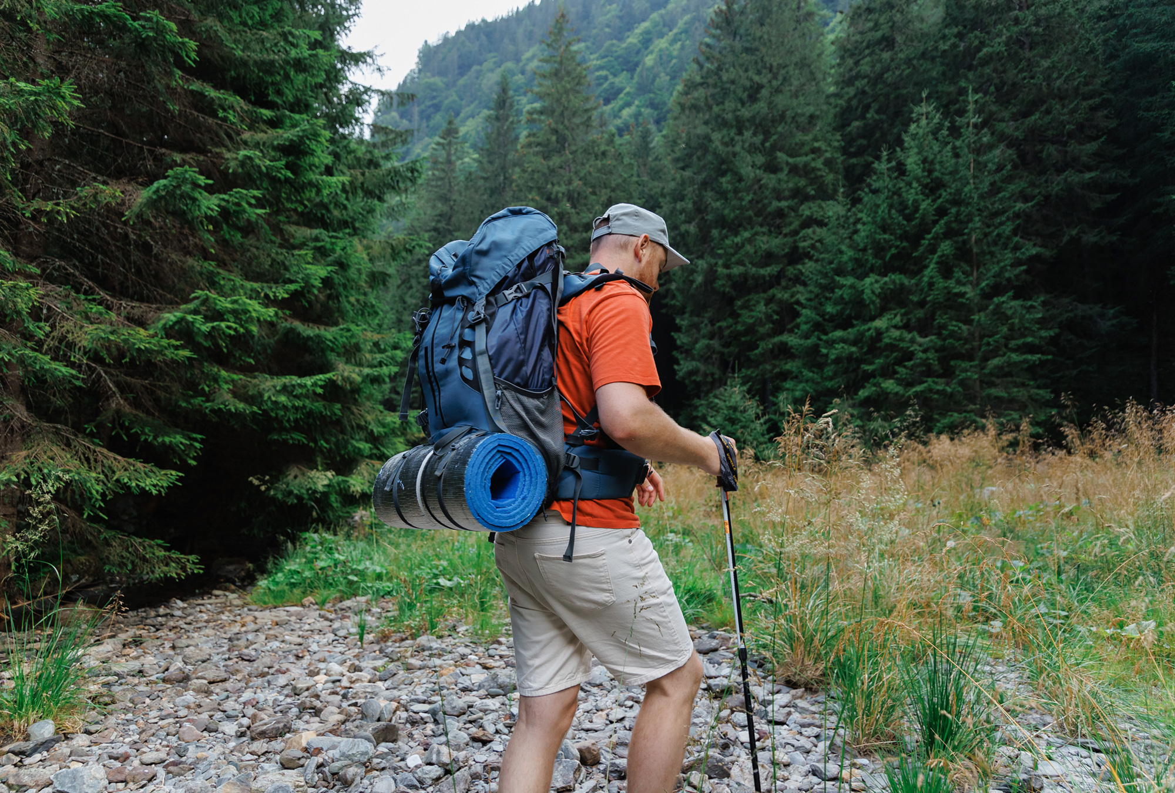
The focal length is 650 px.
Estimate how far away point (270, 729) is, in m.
3.012
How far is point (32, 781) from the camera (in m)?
2.541
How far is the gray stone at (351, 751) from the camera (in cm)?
271.3
